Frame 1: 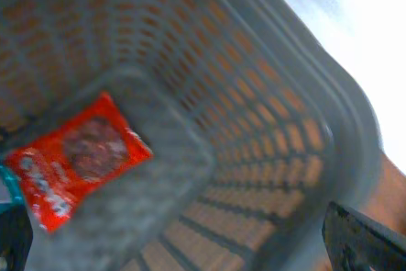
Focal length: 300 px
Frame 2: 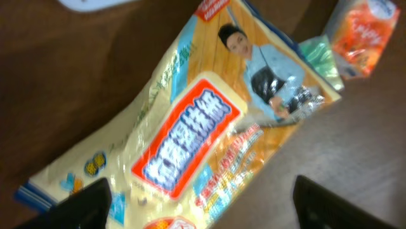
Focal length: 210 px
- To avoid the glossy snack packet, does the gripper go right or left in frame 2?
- left
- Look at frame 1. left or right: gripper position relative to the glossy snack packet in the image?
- right
